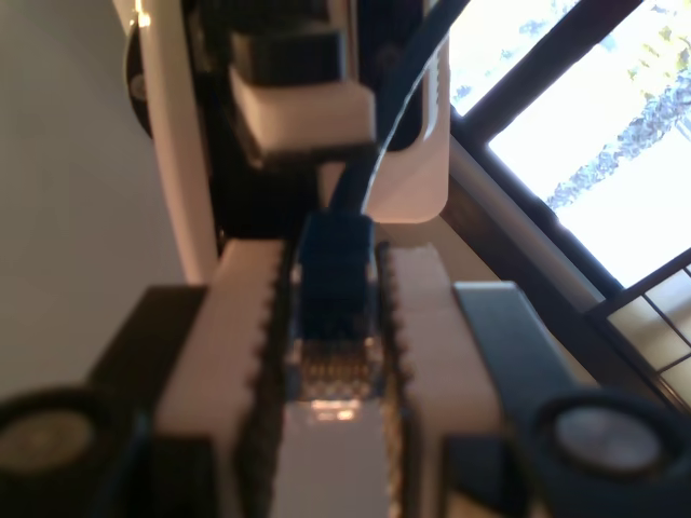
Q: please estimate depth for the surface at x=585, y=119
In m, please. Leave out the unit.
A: 2.44
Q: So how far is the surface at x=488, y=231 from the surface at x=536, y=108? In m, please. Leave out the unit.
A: 0.52
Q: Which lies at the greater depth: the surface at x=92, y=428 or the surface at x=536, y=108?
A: surface at x=536, y=108
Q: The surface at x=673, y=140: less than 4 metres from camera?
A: yes
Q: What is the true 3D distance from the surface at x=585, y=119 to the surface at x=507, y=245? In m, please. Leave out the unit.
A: 0.69
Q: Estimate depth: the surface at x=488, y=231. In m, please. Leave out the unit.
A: 2.12
